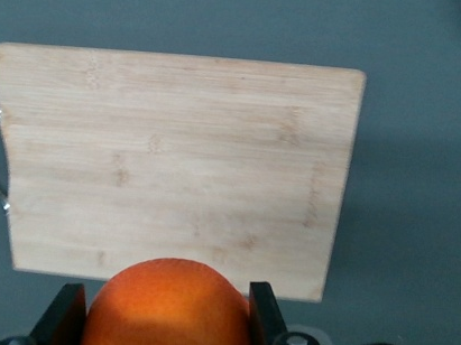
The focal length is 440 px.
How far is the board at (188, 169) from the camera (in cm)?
42.3
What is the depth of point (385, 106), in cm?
39.2
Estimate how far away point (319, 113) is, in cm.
38.6
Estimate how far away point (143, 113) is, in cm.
39.9
